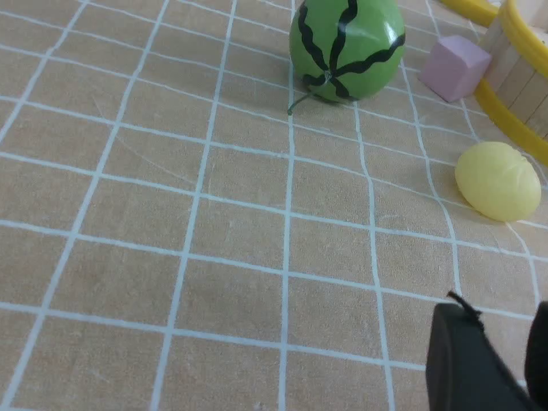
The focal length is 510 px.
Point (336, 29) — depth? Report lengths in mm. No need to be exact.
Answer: Approx. 303 mm
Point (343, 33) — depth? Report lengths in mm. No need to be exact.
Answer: Approx. 301 mm
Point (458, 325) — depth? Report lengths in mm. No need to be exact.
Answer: Approx. 100 mm
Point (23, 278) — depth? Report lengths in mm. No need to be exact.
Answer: Approx. 205 mm
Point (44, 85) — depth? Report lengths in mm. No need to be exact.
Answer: Approx. 286 mm
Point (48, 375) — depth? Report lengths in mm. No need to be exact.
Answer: Approx. 182 mm
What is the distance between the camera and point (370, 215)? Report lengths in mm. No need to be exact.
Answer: Approx. 285 mm
